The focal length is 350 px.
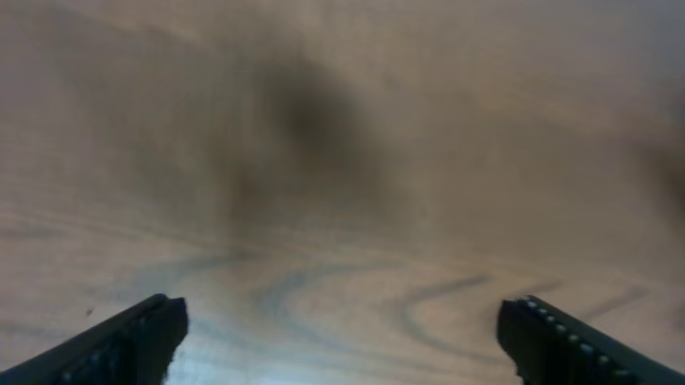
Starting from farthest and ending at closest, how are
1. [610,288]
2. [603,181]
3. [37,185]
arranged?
[603,181] → [610,288] → [37,185]

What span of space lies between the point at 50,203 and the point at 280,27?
24.1 centimetres

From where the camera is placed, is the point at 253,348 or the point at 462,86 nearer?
the point at 253,348

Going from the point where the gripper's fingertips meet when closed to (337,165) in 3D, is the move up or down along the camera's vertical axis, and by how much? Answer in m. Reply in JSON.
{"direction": "up", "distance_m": 0.059}

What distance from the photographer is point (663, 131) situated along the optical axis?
1.428ft

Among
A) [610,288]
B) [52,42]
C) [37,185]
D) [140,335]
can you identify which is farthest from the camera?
[610,288]

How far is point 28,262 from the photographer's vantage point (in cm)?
24.2

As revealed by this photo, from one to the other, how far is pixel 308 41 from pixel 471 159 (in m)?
0.200

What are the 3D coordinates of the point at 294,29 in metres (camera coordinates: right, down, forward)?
(-0.048, -0.158, 0.334)

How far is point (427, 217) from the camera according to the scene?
0.327 meters

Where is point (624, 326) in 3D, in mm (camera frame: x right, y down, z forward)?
(289, 139, 356)

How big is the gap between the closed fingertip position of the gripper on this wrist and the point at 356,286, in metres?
0.207

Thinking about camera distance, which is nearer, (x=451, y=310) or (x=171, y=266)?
(x=171, y=266)

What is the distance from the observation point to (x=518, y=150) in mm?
371

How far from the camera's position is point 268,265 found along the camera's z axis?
0.282 m

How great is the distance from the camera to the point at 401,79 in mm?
352

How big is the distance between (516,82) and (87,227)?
0.435m

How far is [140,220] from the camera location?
26.6 centimetres

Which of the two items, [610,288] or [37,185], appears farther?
[610,288]

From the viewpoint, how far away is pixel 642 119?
431 mm

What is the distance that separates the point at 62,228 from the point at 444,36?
0.393 metres

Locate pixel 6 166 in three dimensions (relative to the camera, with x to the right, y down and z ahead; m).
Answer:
(-0.247, -0.019, 0.251)

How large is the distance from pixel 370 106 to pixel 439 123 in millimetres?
74

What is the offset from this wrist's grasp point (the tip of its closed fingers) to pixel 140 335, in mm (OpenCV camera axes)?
(-47, 0, -14)

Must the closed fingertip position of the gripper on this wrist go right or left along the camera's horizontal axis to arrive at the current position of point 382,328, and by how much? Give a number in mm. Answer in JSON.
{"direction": "right", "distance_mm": 33}

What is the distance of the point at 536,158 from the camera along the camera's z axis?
0.375 m

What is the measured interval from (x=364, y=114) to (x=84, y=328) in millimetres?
280
